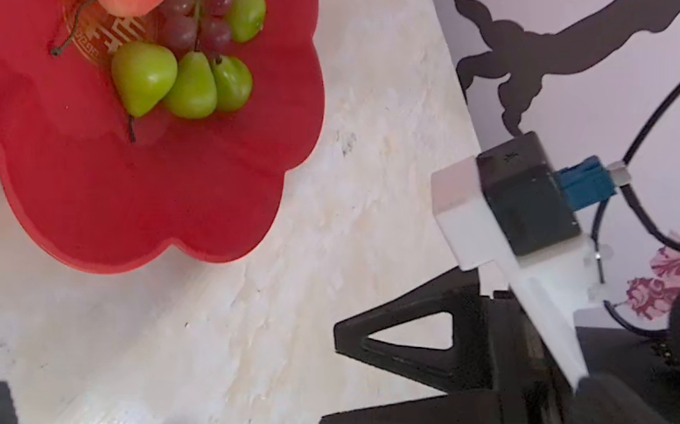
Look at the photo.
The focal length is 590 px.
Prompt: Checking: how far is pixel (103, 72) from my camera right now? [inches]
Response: approximately 11.3 in

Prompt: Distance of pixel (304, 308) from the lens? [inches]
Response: approximately 16.7 in

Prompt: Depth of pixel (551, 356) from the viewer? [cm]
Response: approximately 25.9 cm

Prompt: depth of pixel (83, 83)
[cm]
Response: approximately 27.7 cm

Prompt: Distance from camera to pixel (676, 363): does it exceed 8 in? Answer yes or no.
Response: yes

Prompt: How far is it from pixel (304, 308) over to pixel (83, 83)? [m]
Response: approximately 0.214 m

